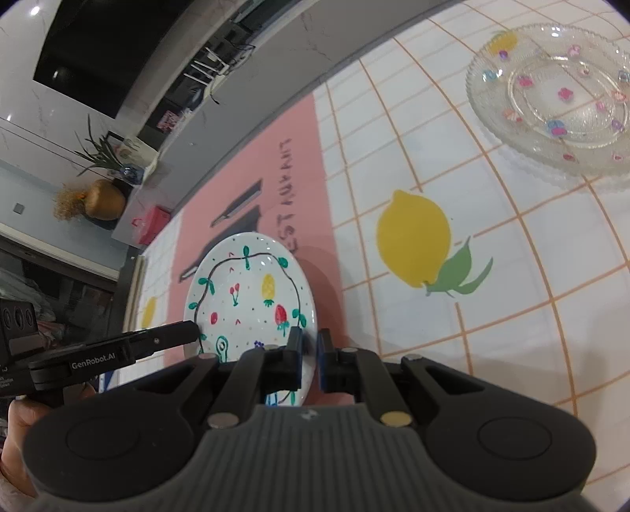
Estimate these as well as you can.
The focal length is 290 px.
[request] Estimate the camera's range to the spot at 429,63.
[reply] ~19.8 cm
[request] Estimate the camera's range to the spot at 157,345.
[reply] ~19.2 cm
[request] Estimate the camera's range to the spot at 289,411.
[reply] ~5.8 cm
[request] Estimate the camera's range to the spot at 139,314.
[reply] ~47.5 cm
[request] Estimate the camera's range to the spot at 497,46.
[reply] ~14.6 cm
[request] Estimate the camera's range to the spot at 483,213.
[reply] ~14.0 cm
